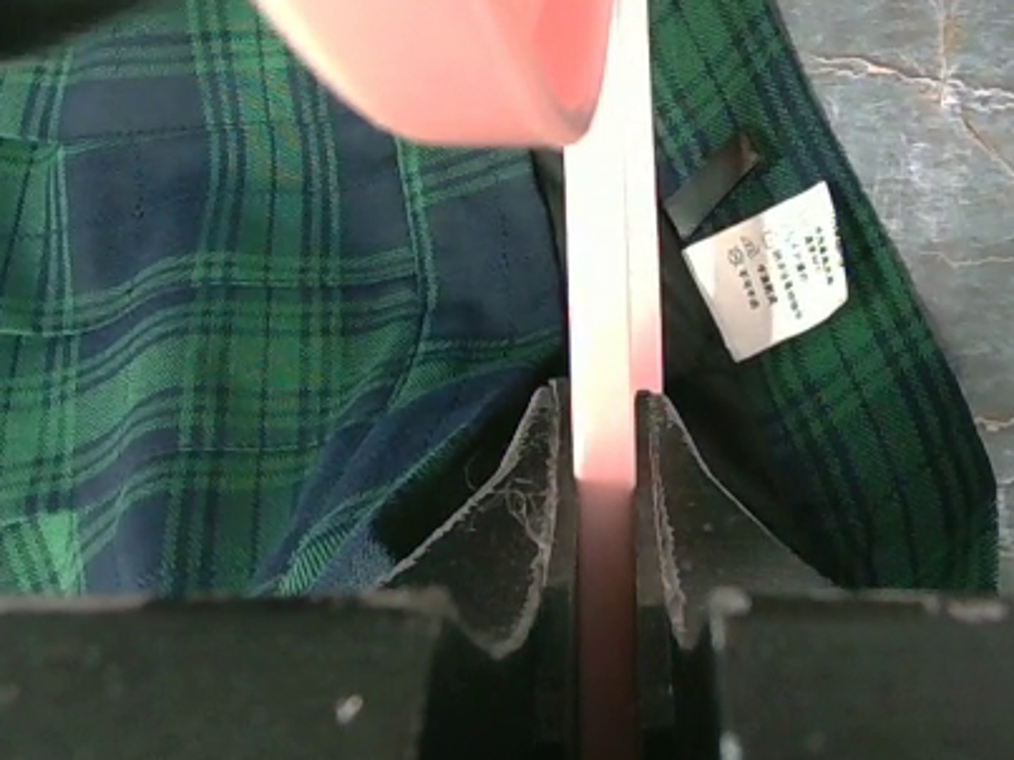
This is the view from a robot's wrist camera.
Q1. How far should the jaws open to grab the white label seen at (x=771, y=278)?
A1. 1.3 inches

Q2. Quick one: depth of the white label seen at (x=771, y=278)?
A2. 9.0 inches

